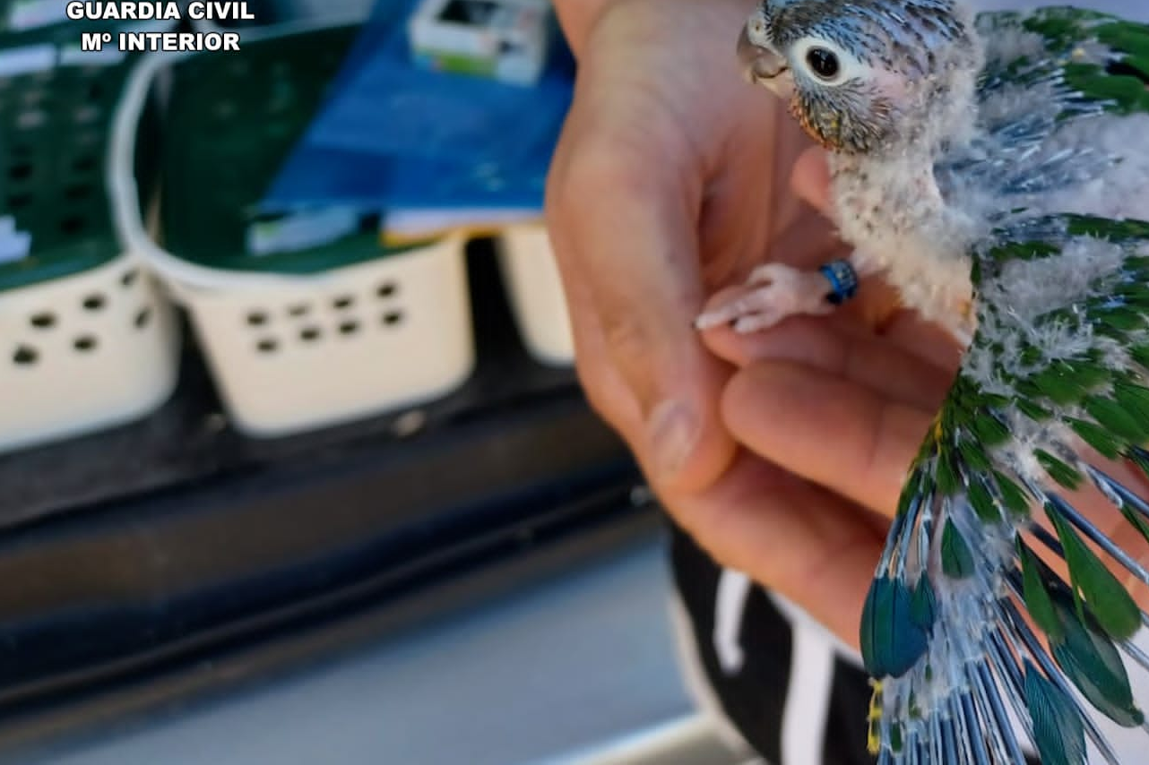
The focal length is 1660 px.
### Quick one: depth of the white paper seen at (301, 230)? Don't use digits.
One hundred twelve centimetres.

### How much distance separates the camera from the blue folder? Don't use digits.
One hundred nineteen centimetres.

